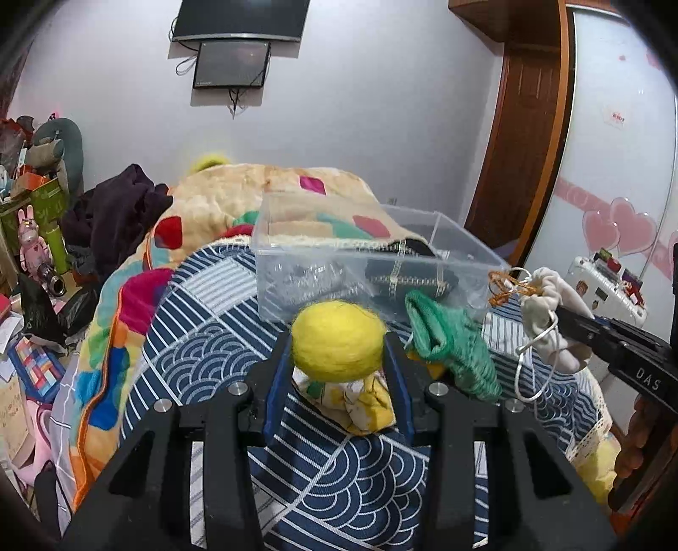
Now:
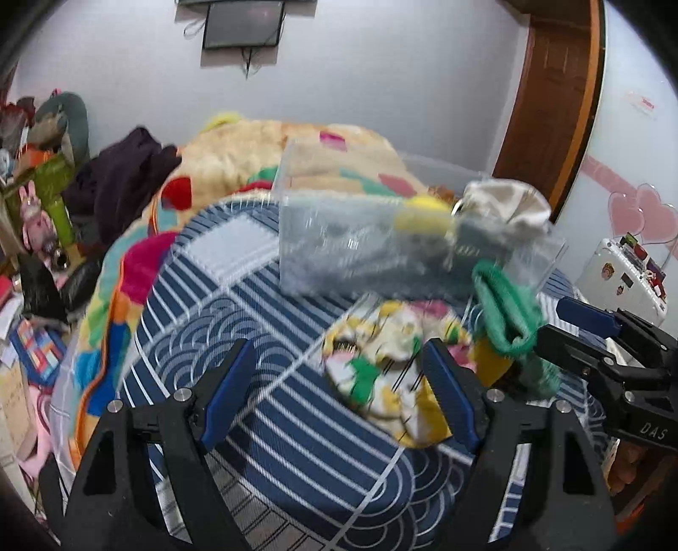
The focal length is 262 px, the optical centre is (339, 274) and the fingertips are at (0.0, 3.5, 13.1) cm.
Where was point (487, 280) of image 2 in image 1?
[416, 304]
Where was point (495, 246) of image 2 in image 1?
[437, 277]
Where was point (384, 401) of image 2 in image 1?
[333, 396]
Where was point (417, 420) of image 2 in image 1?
[358, 412]
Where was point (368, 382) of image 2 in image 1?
[320, 383]
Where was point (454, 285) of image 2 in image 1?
[400, 308]
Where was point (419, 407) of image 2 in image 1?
[360, 402]
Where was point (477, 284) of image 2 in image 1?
[408, 308]
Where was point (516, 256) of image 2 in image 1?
[463, 283]
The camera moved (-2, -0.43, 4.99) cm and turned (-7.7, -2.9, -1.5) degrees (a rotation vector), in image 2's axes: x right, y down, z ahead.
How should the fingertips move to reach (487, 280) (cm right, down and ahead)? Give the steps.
Match in image 1: (416, 304)
Lens distortion: too large to triangulate
Depth ≈ 13.0 cm
Right of the camera ≈ 8.3 cm
Down from the camera ≈ 0.3 cm
From the fingertips = (right, down, depth) - fingertips = (8.3, 0.3, 13.0) - (0.0, 3.5, 13.1) = (8.3, -3.2, -0.1) cm
Between the fingers? no
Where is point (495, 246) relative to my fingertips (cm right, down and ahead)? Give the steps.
Match in image 1: (437, 277)
Lens distortion: too large to triangulate
Depth ≈ 16.7 cm
Right of the camera ≈ 11.4 cm
Down from the camera ≈ -2.1 cm
From the fingertips = (right, down, depth) - fingertips = (11.4, -2.1, 16.7) - (0.0, 3.5, 13.1) = (11.4, -5.6, 3.6) cm
Between the fingers? no
